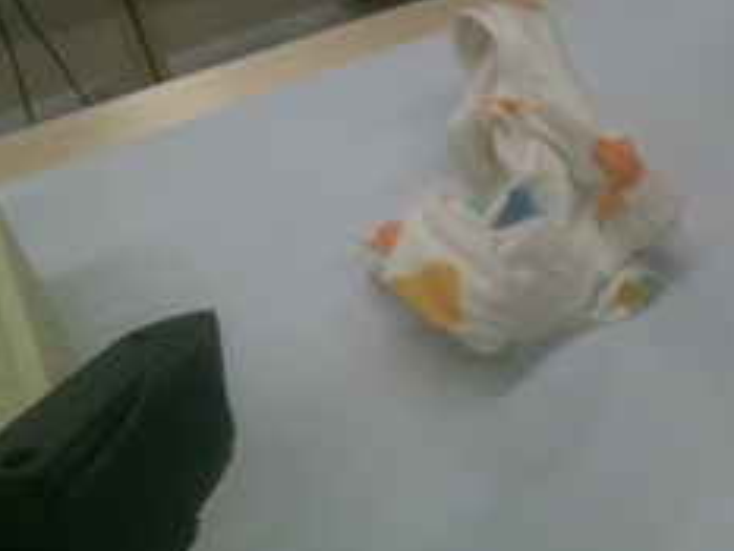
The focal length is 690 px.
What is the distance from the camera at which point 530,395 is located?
0.767 feet

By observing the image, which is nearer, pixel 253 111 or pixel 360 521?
pixel 360 521

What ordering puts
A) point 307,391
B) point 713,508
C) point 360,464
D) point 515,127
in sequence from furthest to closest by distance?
point 515,127
point 307,391
point 360,464
point 713,508

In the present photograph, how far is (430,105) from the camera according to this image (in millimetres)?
396

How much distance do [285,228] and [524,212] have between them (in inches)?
4.68

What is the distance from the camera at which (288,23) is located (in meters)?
1.744

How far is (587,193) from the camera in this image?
27.1cm

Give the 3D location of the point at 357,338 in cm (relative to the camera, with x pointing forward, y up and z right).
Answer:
(26.6, -2.4, -0.3)

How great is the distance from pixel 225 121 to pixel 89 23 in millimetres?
1184

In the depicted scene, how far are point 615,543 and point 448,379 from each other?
0.081m

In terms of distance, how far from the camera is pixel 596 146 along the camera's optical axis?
260mm

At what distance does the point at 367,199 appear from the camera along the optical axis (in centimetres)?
33.5

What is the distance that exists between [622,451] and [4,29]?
140.6cm

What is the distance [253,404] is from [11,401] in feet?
0.297

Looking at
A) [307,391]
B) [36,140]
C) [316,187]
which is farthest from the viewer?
[36,140]

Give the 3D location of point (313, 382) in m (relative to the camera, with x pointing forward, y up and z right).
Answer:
(0.252, -0.039, -0.018)

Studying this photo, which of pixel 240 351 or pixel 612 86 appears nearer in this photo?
pixel 240 351

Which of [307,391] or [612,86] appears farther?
[612,86]

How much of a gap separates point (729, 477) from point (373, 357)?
0.129 meters

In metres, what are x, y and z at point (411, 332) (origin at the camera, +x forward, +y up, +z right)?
(0.265, -0.022, 0.018)

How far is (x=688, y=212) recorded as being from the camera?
300 millimetres

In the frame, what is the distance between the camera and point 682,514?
192 millimetres

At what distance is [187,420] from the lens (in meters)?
0.083
